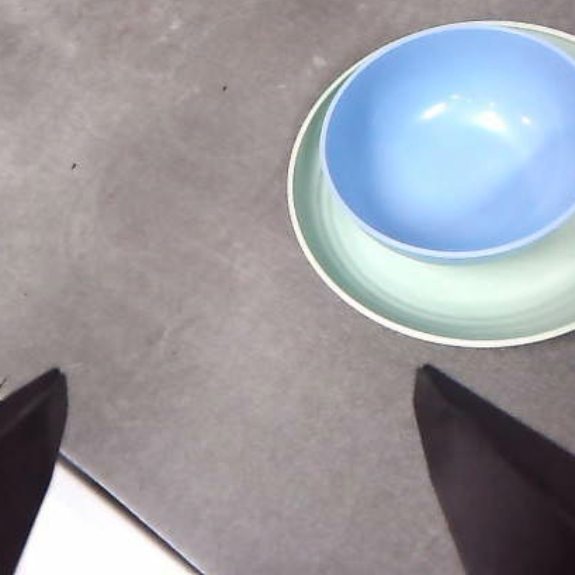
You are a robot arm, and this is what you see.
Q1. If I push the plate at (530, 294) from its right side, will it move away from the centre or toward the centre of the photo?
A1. toward the centre

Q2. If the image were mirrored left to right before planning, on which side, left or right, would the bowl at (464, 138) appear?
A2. left

